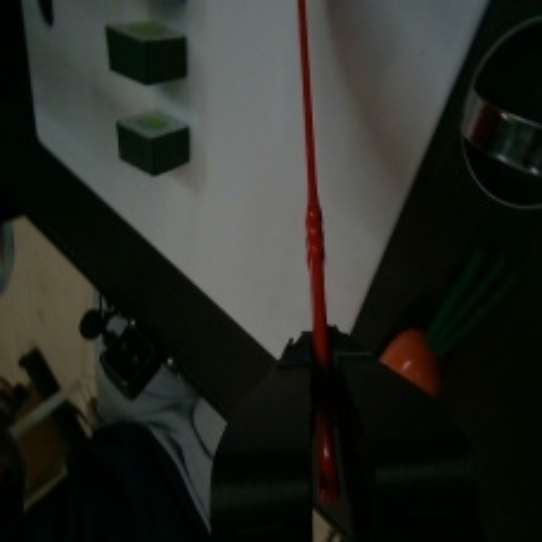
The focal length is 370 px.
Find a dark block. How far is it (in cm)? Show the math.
Pixel: (147, 50)
Edges: (110, 53), (185, 53)
Apparent span = 185 - 110 = 75 px
True span ≈ 4.8 cm
Depth = focal length · true span / apparent span = 370 · 4.8 / 75 = 23.7 cm
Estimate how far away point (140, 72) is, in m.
0.235
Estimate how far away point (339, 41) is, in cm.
20.2
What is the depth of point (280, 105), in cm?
23.3
